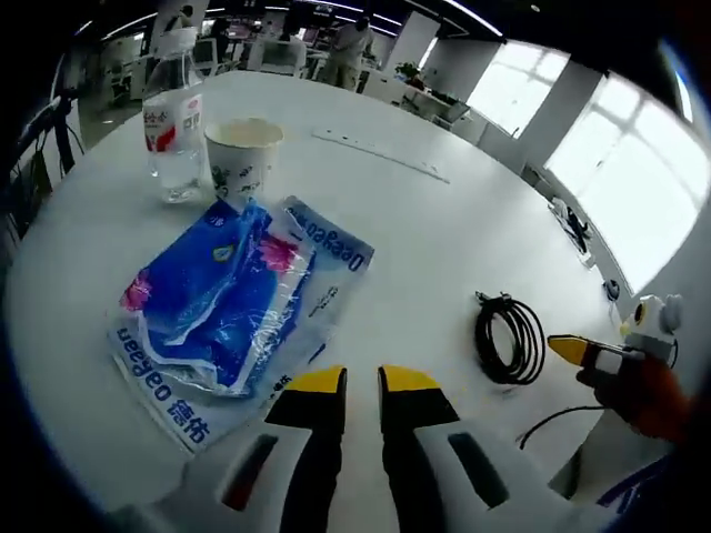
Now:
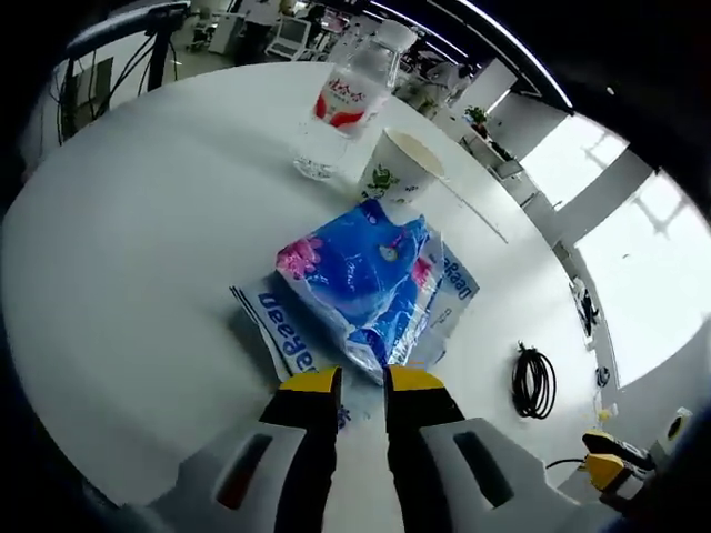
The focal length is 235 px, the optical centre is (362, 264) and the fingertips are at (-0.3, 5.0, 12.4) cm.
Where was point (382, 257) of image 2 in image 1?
[215, 259]
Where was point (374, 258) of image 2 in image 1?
[206, 264]
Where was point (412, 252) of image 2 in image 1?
[242, 242]
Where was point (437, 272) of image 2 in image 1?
[307, 250]
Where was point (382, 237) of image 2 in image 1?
[222, 236]
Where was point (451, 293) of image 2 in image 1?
[336, 268]
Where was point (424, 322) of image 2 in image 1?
[289, 314]
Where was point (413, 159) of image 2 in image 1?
[226, 144]
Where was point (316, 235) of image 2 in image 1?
[151, 264]
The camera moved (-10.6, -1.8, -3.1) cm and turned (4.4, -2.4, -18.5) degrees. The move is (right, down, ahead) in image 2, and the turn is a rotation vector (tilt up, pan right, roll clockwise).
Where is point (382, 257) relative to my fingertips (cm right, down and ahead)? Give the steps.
Same point in image 1: (215, 259)
Lens distortion: too large to triangulate
Depth ≈ 17.2 cm
Right of the camera = (x - centre x) * depth / focal length = (382 - 362) * 17.2 / 235 = 1.5 cm
Down from the camera = (y - centre y) * depth / focal length = (257 - 264) * 17.2 / 235 = -0.5 cm
From the fingertips = (right, down, depth) - fingertips = (1.5, -0.5, 17.2) - (-0.3, 5.0, 12.4) = (1.8, -5.5, 4.8) cm
Between the fingers? no
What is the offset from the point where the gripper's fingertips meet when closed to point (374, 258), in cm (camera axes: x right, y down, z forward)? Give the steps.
Same point in image 1: (206, 264)
Lens distortion: too large to triangulate
Depth ≈ 16.6 cm
Right of the camera = (x - centre x) * depth / focal length = (374 - 362) * 16.6 / 235 = 0.8 cm
Down from the camera = (y - centre y) * depth / focal length = (258 - 264) * 16.6 / 235 = -0.4 cm
From the fingertips = (right, down, depth) - fingertips = (0.8, -0.4, 16.6) - (-0.3, 5.0, 12.4) = (1.1, -5.4, 4.2) cm
Between the fingers? no
